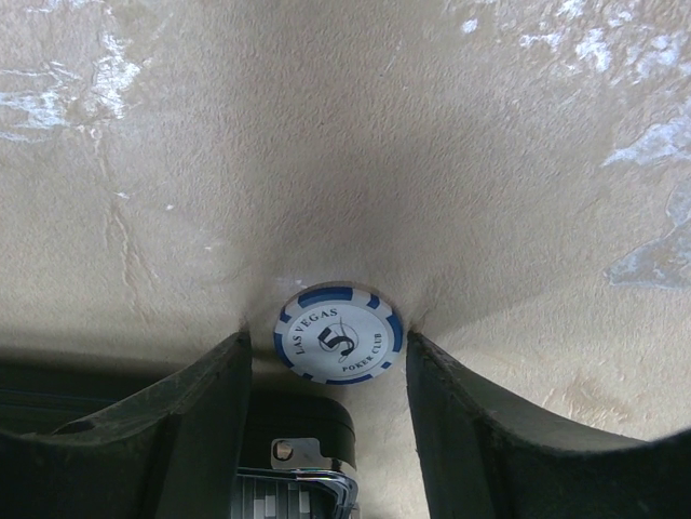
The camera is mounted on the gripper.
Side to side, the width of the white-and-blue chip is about 40 millimetres.
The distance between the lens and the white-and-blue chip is 143 millimetres.
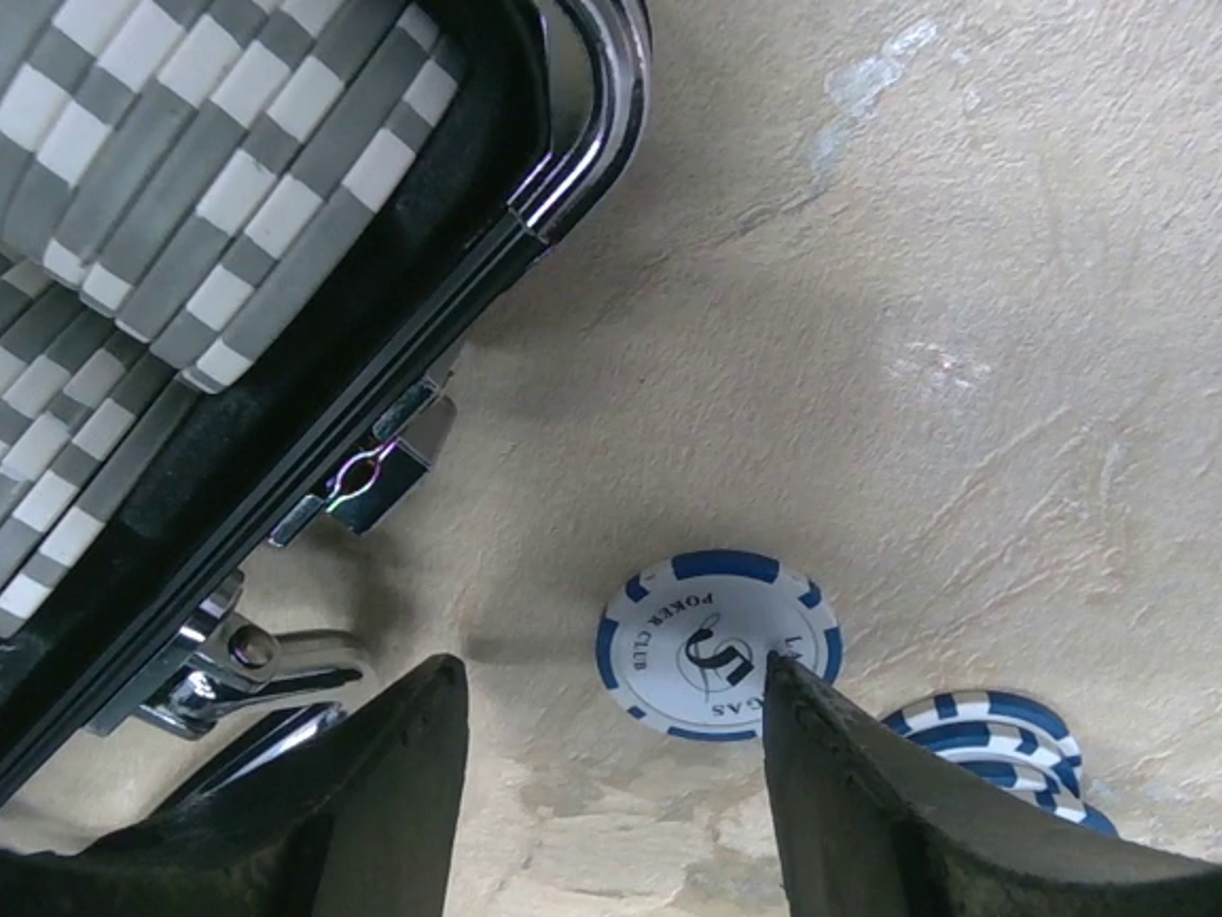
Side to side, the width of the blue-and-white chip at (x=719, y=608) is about 40 millimetres.
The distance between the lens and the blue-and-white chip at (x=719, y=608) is 146 millimetres.
